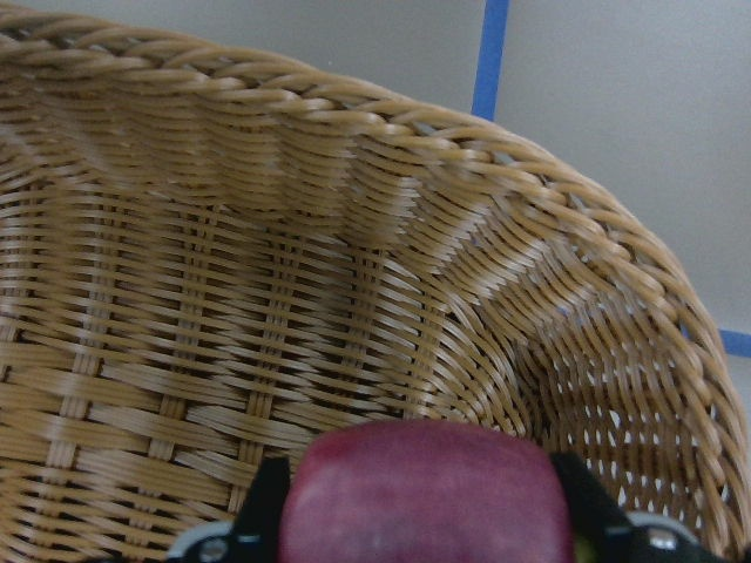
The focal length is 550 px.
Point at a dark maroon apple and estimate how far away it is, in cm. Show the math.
Pixel: (415, 492)
Endpoints: (290, 492), (561, 492)
Size in the image = 561 - 290 = 271 px
Physical size ≈ 6.8 cm
Distance from the camera = focal length · physical size / size in the image = 550 · 6.8 / 271 = 13.8 cm
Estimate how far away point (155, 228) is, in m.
0.203
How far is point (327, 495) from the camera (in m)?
0.132
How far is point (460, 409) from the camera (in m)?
0.208
